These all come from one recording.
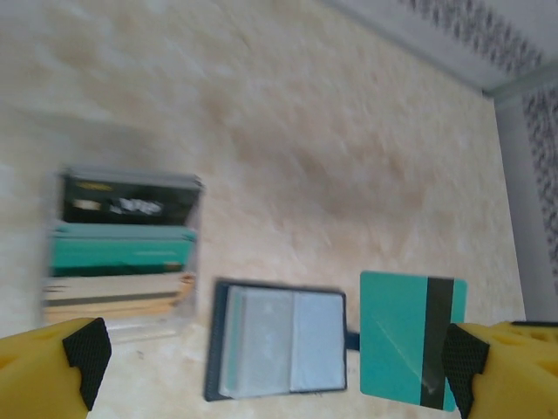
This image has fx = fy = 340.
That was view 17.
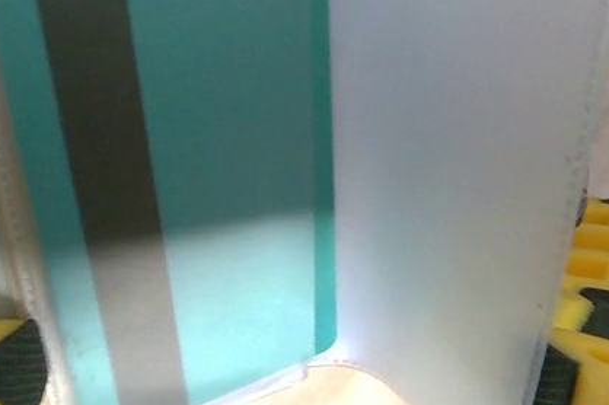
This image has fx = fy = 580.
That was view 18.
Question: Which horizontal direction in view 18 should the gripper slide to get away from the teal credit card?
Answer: right

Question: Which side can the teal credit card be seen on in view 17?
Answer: right

